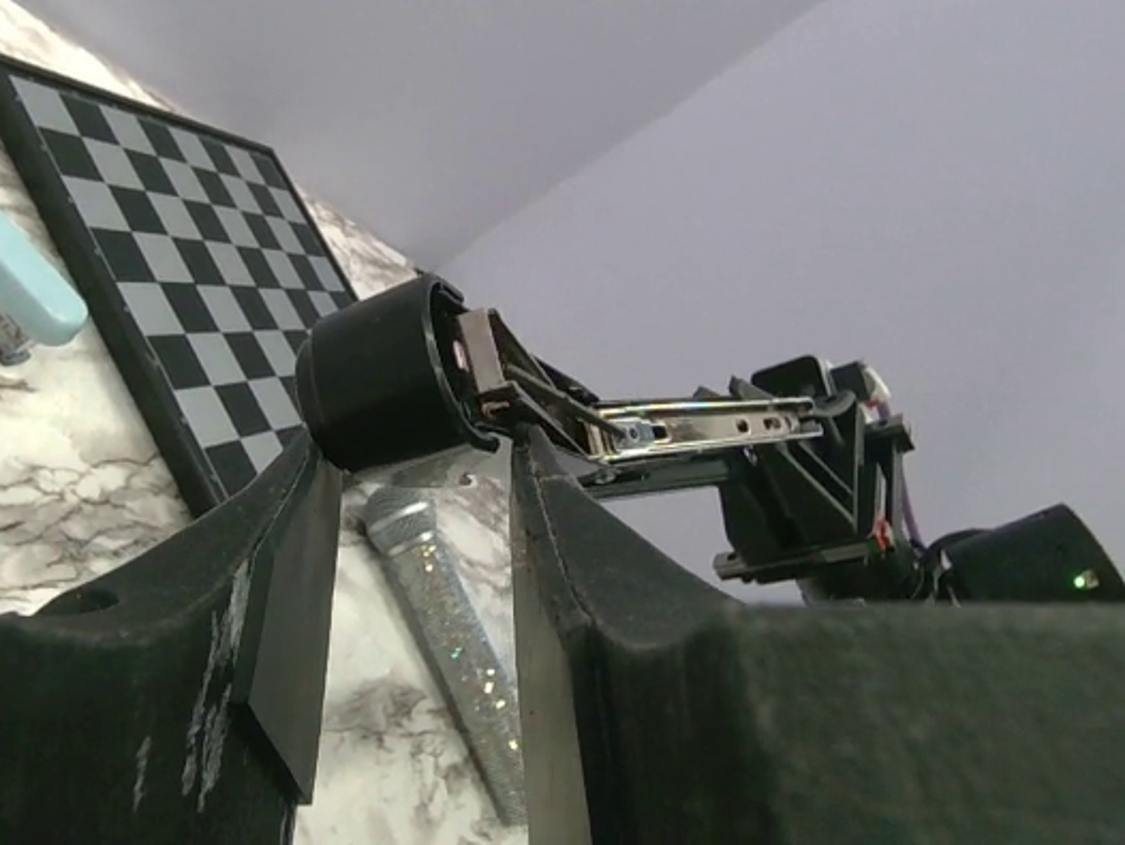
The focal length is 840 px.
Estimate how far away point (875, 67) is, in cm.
86.1
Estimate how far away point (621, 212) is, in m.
0.96
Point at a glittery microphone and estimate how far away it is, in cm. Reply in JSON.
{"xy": [398, 516], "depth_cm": 56.3}
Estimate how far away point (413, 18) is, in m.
0.73
